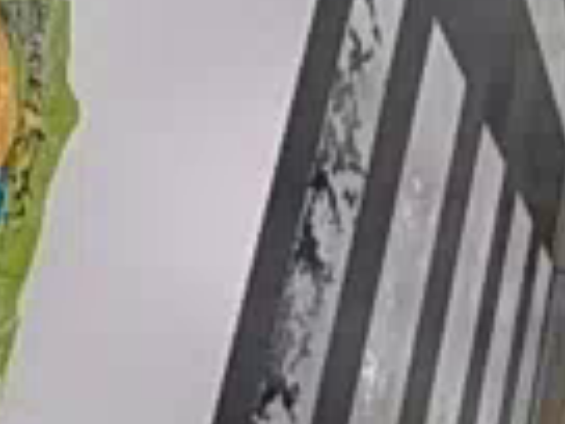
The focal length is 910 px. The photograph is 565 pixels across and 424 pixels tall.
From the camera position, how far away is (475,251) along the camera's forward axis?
170.50 inches

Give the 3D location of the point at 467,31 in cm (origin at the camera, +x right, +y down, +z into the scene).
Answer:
(72.9, -73.6, 377.2)

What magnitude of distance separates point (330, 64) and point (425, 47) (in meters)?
0.877

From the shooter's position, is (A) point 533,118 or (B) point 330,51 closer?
(B) point 330,51

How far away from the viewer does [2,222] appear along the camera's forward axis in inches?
12.34

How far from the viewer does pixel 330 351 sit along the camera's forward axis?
109.57 inches

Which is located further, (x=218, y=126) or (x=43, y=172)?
(x=218, y=126)

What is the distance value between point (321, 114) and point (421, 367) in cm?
155.6

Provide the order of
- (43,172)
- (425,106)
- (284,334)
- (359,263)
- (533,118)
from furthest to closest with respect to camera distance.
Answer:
(533,118) > (425,106) > (359,263) > (284,334) > (43,172)

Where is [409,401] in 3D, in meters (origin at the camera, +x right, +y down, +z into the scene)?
(0.464, 0.718, 3.609)

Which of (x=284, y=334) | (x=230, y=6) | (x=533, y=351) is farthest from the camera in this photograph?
(x=533, y=351)

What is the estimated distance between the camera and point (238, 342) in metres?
2.230

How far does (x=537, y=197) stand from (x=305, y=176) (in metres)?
3.379

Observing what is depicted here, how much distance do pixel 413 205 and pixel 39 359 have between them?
3069mm

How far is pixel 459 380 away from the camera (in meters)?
4.320

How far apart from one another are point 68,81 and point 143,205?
0.263ft

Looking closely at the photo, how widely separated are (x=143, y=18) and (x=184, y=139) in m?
0.068

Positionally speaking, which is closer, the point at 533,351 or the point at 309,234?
the point at 309,234

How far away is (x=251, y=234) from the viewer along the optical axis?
51.1cm

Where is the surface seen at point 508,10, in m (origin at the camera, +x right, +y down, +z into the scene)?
(1.035, -0.948, 4.380)

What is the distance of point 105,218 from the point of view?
38.6cm

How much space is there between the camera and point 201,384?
18.87 inches

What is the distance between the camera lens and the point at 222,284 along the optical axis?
1.595 ft
